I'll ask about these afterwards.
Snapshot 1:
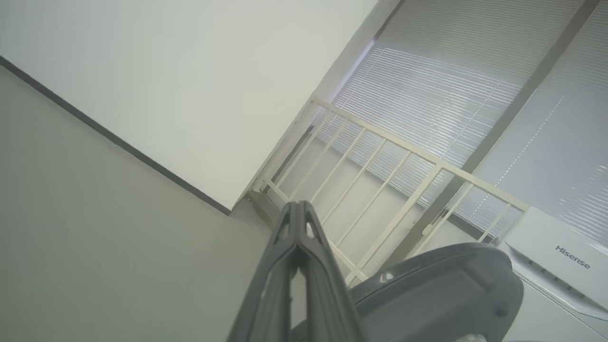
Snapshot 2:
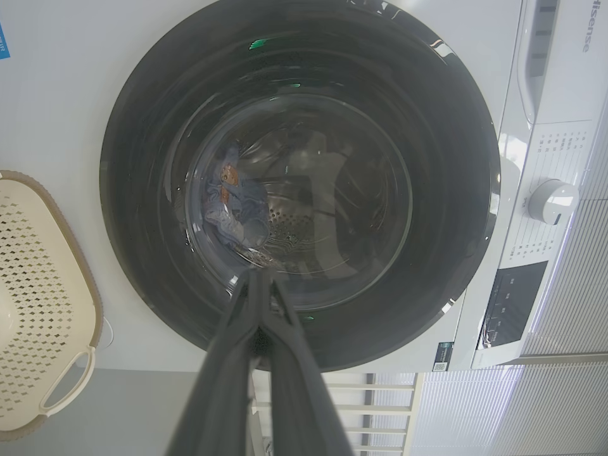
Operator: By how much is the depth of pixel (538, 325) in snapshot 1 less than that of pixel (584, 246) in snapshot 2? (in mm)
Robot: 278 millimetres
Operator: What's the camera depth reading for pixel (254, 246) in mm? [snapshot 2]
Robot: 537 millimetres
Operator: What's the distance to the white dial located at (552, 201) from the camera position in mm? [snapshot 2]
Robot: 422 millimetres
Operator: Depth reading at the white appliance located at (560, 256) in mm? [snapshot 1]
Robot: 396 millimetres
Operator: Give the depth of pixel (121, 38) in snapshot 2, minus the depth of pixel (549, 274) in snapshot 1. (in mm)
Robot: -60 millimetres
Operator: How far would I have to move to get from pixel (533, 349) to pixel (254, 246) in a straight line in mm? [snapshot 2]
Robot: 735 millimetres
